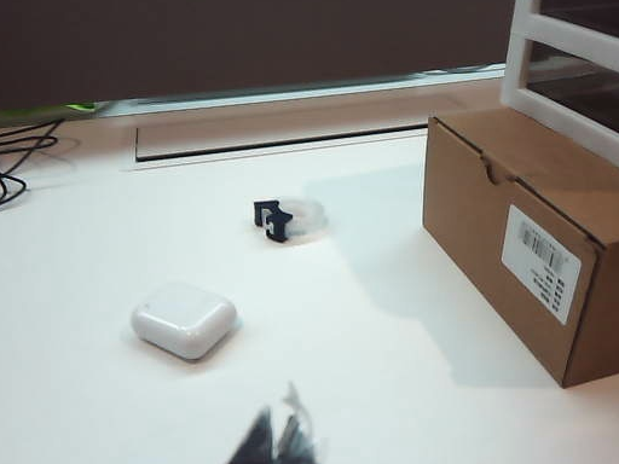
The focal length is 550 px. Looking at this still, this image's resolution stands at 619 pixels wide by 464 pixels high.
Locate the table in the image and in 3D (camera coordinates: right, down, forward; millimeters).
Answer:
[420, 433], at (54, 97, 268)

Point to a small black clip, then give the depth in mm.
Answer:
(276, 219), 408 mm

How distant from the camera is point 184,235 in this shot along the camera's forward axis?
424 millimetres

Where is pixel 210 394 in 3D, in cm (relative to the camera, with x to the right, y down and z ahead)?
(-5.1, 8.5, 29.2)

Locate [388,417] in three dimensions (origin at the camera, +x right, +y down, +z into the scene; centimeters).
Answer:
(4.0, 9.2, 27.5)

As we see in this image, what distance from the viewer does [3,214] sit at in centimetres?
45.9

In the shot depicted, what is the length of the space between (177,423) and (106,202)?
0.253m

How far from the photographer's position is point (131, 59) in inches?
25.03

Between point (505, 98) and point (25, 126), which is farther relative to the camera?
point (25, 126)

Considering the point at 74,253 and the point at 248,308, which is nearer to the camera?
the point at 248,308

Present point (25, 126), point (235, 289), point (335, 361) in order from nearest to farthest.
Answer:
point (335, 361), point (235, 289), point (25, 126)

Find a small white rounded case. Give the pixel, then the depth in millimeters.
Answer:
[183,319], 316 millimeters

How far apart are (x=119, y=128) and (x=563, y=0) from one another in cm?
46.8

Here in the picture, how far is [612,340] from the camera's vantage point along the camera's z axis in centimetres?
27.6

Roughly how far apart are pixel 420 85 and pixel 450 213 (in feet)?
1.316

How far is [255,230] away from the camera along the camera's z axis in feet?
1.405

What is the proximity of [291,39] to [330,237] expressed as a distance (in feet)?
1.119

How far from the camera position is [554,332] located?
28.5 cm

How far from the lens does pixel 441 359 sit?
1.006 feet

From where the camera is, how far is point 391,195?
470 millimetres
